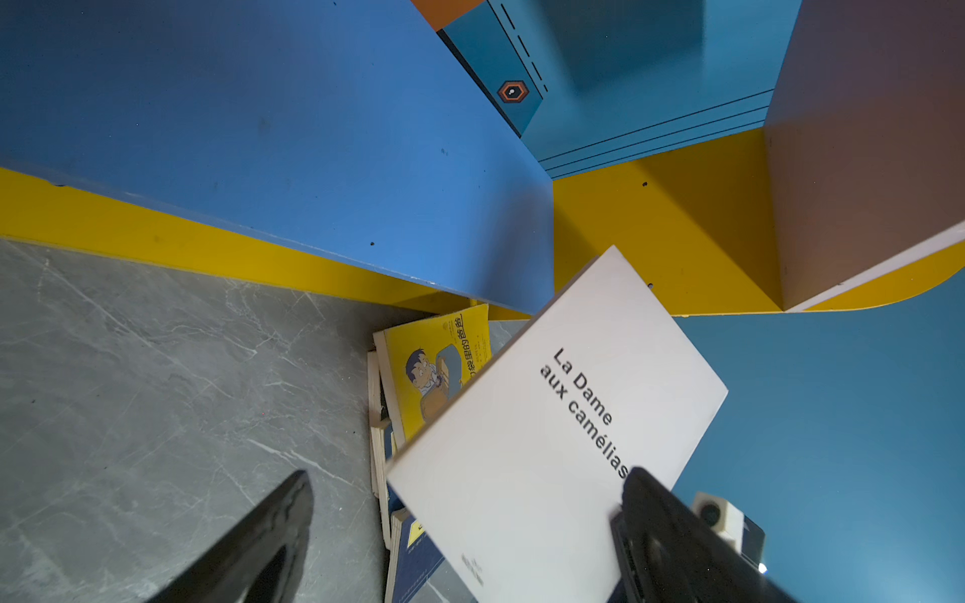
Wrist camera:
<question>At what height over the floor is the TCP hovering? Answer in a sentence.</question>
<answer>The tips are 25.7 centimetres up.</answer>
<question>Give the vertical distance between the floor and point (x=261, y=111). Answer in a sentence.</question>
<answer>It's 14.3 centimetres up.</answer>
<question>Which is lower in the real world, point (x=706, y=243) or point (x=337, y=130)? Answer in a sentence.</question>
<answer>Point (x=337, y=130) is lower.</answer>
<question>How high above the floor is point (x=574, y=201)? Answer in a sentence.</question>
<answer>Its height is 17.8 centimetres.</answer>
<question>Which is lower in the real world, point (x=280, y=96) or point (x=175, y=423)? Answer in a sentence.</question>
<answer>Point (x=175, y=423) is lower.</answer>
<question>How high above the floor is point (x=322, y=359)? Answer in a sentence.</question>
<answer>It's 0.0 centimetres up.</answer>
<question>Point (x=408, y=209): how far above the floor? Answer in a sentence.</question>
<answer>Its height is 14.4 centimetres.</answer>
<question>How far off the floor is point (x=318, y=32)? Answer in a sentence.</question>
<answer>It's 14.4 centimetres up.</answer>
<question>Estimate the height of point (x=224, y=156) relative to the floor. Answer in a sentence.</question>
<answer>It's 14.3 centimetres up.</answer>
